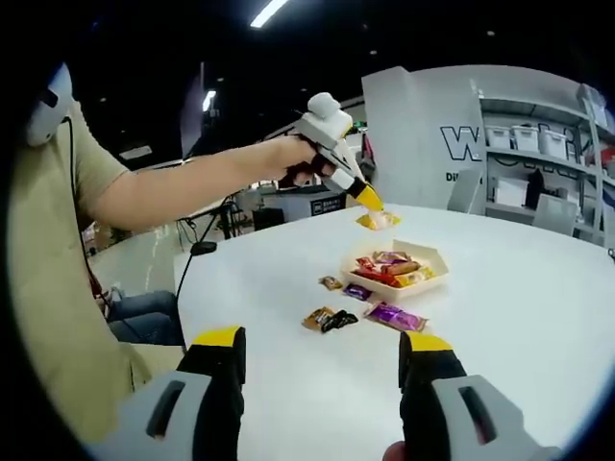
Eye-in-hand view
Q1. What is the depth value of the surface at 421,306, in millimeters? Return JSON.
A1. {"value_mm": 267}

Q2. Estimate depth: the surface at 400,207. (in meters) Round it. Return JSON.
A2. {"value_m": 1.05}

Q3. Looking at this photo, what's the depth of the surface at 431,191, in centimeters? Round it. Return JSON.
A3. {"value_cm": 226}

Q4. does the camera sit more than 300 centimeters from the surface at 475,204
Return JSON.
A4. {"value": false}

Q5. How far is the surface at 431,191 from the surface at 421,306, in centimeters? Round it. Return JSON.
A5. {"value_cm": 248}

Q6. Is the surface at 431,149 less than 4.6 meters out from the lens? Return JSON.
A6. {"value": true}

